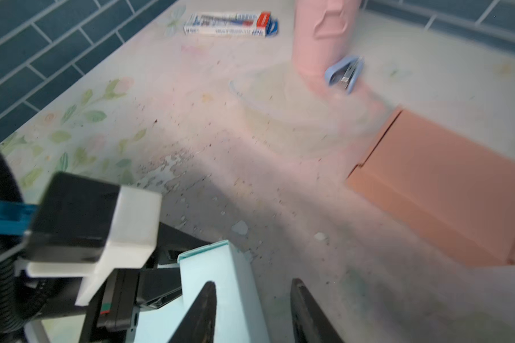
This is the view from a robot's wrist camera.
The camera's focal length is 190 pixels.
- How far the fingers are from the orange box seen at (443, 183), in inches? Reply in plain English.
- It measures 9.4in.
